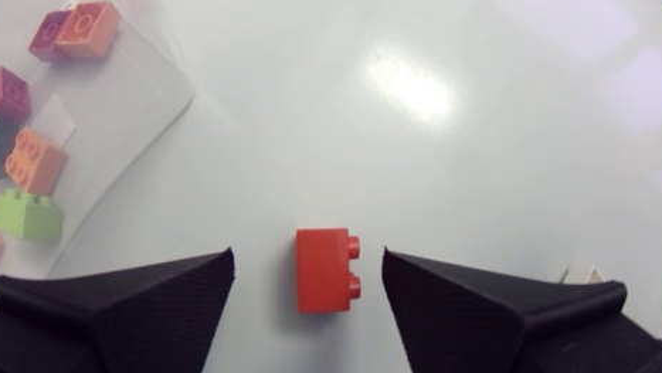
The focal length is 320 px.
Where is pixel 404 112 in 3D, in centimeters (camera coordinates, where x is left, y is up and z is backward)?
(-3.8, 3.8, -15.9)

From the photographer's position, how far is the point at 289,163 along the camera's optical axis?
15.1 cm

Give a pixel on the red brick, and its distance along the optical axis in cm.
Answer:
(326, 273), 11.4 cm

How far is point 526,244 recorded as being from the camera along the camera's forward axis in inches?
6.06

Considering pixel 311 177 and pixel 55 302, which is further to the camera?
pixel 311 177

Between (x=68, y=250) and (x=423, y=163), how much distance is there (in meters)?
0.20

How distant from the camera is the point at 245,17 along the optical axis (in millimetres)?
162

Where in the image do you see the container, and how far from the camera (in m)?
(136, 71), 0.151 m

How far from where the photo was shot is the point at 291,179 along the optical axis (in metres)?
0.15

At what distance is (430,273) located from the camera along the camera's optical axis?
7.4 cm

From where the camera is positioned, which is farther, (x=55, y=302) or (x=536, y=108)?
(x=536, y=108)

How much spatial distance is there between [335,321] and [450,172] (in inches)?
3.63

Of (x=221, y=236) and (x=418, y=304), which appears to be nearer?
(x=418, y=304)

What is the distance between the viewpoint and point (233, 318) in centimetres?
13.8

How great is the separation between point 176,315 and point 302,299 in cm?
5.5

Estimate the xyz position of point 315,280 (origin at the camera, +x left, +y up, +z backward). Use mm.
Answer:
(5, -34, -113)

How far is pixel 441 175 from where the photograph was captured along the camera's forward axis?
156mm

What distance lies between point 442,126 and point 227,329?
14.8cm

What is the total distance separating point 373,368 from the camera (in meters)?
0.14
